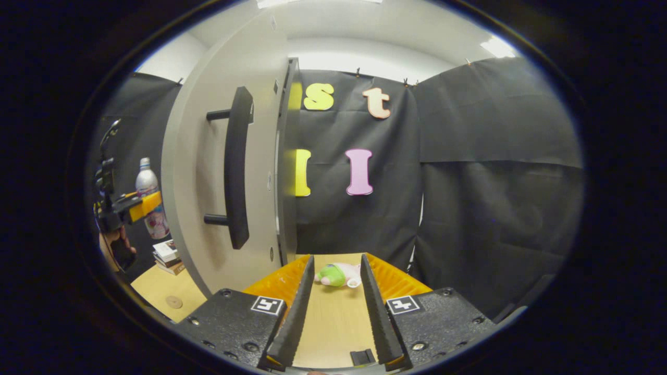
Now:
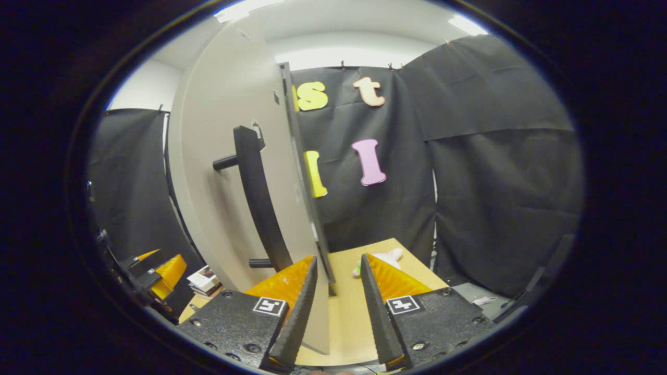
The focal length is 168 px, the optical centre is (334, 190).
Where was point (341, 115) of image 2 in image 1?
[342, 120]
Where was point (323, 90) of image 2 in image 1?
[331, 93]
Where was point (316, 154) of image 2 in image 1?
[307, 154]
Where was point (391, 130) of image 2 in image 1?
[388, 145]
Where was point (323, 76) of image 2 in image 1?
[335, 80]
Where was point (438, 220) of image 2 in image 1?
[417, 243]
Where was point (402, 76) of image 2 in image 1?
[414, 92]
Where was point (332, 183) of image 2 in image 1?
[317, 185]
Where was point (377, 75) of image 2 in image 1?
[389, 88]
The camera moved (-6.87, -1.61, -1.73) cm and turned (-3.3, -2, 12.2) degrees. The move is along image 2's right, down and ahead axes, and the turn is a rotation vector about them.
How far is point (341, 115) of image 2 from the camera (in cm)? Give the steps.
In image 1: (342, 120)
Lens distortion: too large to triangulate
Depth by eye ≈ 98.2 cm
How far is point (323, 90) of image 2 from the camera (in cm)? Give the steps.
In image 1: (331, 93)
Lens distortion: too large to triangulate
Depth by eye ≈ 95.1 cm
